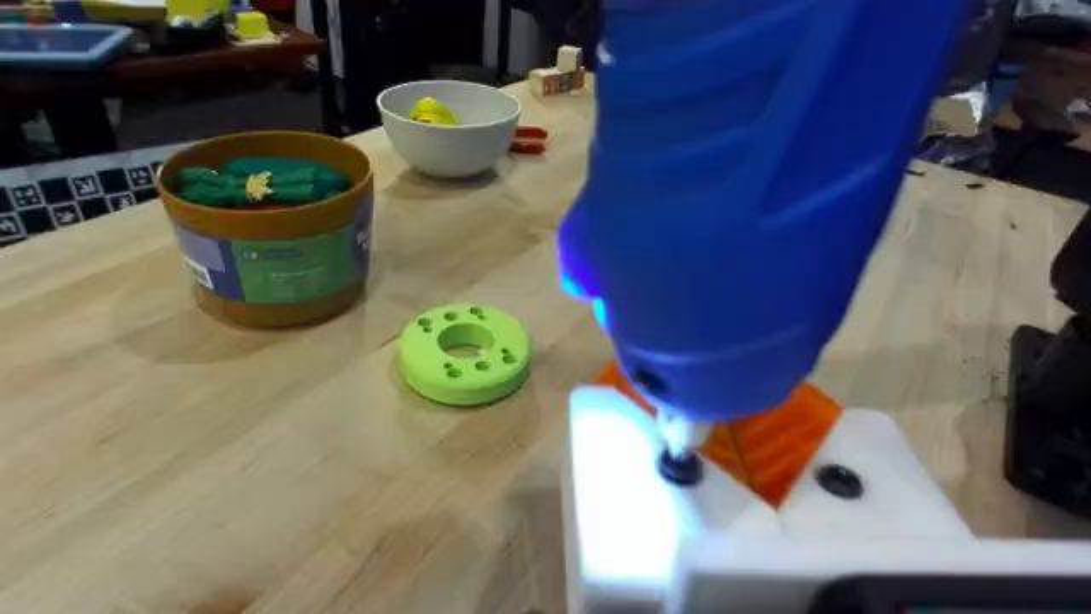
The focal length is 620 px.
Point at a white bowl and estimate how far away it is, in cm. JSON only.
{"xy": [461, 150], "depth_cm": 62.0}
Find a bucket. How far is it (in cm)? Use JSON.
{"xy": [275, 258], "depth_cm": 40.0}
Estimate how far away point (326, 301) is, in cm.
44.1
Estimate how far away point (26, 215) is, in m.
1.267
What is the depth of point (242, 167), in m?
0.457
